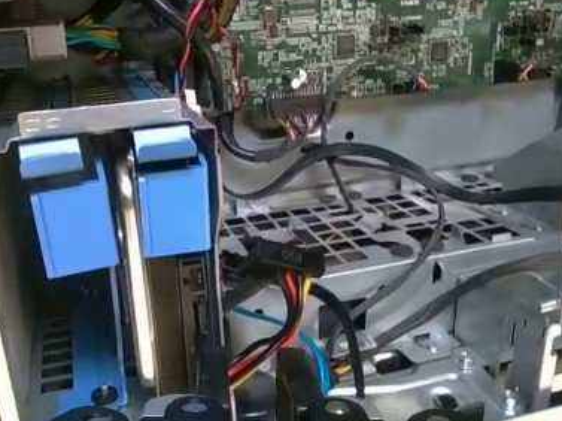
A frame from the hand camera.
Determine whether the blue bracket near <172, 164> is wider than 1 cm. Answer yes or no. Yes.
Can you estimate how long the blue bracket near <172, 164> is? Answer in a sentence. The real-world length of the blue bracket near <172, 164> comes to approximately 3.9 cm.
What's the camera depth reading for the blue bracket near <172, 164>? Answer in a sentence. Along the camera's viewing axis, the blue bracket near <172, 164> is 17.4 cm out.
